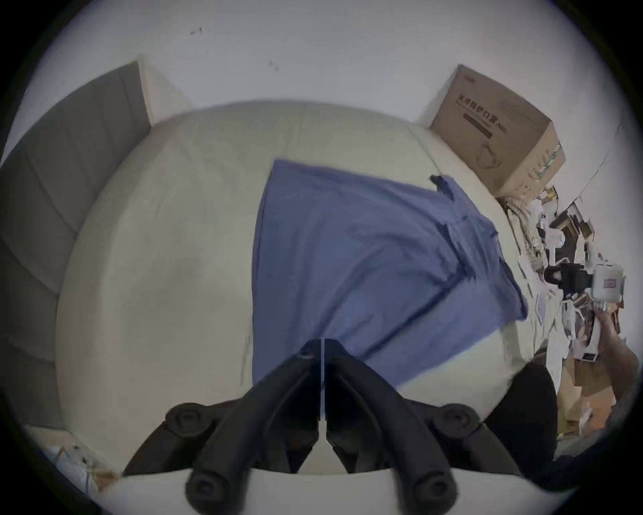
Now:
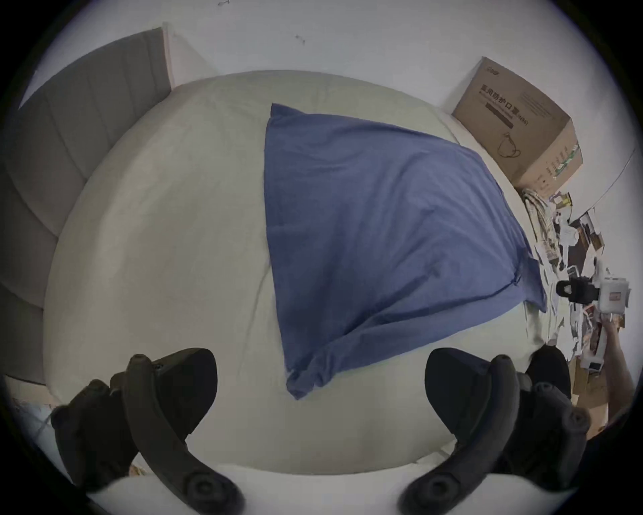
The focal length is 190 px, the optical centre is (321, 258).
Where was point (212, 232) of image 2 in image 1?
[198, 311]
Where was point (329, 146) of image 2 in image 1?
[296, 205]
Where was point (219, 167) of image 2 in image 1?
[196, 240]
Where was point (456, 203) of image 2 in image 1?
[426, 245]
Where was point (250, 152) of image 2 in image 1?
[222, 221]
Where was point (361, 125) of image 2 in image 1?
[329, 172]
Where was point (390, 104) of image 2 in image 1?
[363, 133]
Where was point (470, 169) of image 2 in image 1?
[446, 195]
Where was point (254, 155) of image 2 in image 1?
[226, 225]
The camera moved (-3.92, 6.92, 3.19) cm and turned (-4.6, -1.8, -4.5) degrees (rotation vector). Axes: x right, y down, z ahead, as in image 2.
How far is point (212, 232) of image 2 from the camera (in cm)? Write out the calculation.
Same point in image 1: (198, 311)
Lens distortion: too large to triangulate
Depth by eye ≈ 19.1 cm
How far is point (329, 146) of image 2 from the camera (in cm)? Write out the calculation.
Same point in image 1: (296, 205)
Lens distortion: too large to triangulate
Depth by eye ≈ 29.0 cm
